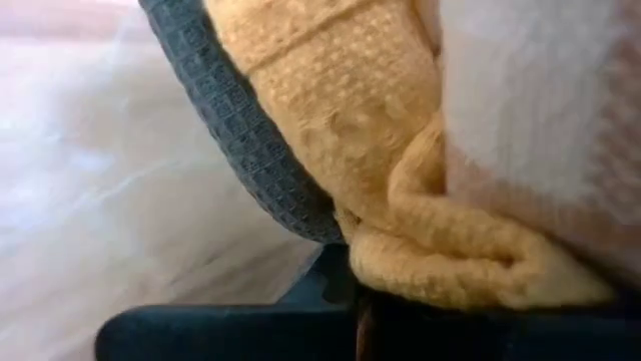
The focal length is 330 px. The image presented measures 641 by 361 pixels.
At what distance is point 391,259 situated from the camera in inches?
2.47

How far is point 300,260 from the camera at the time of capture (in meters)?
0.169

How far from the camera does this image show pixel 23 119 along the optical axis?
3.95 inches

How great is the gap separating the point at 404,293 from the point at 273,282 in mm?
105

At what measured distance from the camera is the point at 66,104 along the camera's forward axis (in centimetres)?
10.8

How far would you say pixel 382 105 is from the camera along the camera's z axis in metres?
0.068

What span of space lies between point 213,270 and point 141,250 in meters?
0.030

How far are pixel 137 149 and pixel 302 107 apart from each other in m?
0.083

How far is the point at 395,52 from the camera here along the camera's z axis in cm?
6.8

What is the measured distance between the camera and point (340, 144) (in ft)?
0.229

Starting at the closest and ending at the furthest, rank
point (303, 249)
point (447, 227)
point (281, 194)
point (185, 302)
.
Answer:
point (447, 227), point (281, 194), point (185, 302), point (303, 249)

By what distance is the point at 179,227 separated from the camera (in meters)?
0.128

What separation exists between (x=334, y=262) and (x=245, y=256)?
83 mm

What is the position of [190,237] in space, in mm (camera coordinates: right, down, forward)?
(-53, 21, 130)

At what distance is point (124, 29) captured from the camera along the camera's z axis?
0.410 feet

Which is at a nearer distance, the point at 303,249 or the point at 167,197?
the point at 167,197

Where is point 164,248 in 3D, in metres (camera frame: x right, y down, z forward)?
(-0.060, 0.024, 0.123)

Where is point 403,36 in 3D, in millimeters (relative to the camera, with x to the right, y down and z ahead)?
(17, -31, 68)

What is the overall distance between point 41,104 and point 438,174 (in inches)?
4.84

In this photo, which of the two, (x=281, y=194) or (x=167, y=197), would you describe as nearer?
(x=281, y=194)

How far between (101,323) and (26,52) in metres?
0.091

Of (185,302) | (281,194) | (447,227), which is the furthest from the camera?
(185,302)

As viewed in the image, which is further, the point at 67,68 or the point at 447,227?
the point at 67,68
